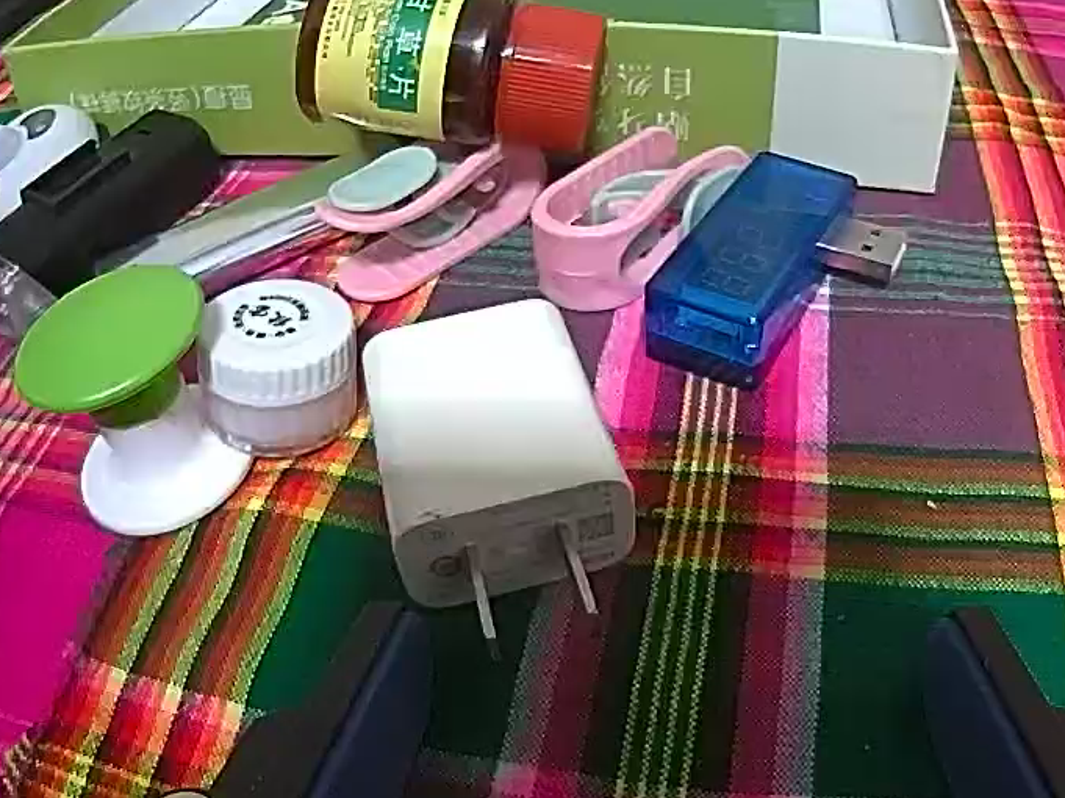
Input: Tell me if the white charger at [507, 485] would slide into a 5.3 centimetres opening without touching the sides. Reply YES or NO.
Output: YES
Input: Can you tell me which is farther away, the white round lid at [282, 337] or the white charger at [507, 485]?
Output: The farther one is the white round lid.
